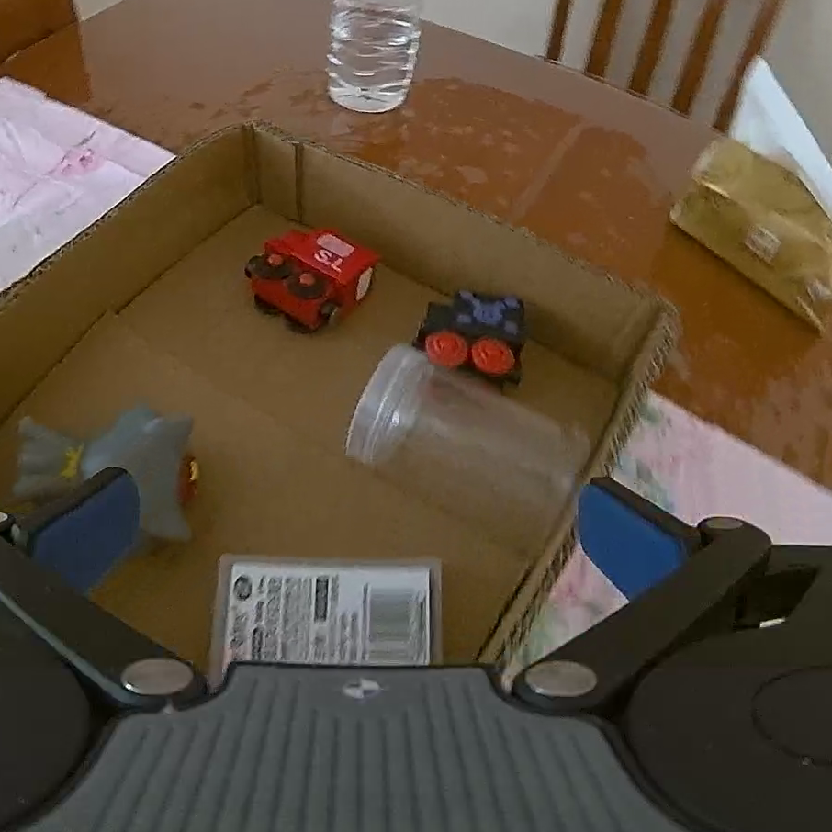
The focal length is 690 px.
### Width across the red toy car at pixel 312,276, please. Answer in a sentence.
Measured across, the red toy car at pixel 312,276 comes to 5.6 centimeters.

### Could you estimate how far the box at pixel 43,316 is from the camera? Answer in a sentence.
The distance between the lens and the box at pixel 43,316 is 29.9 centimeters.

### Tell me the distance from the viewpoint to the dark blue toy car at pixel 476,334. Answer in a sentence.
The distance between the lens and the dark blue toy car at pixel 476,334 is 31.1 centimeters.

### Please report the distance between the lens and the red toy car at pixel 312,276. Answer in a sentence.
In camera coordinates, the red toy car at pixel 312,276 has a depth of 33.0 centimeters.

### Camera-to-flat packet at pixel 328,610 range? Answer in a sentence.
The scene depth at the flat packet at pixel 328,610 is 24.1 centimeters.

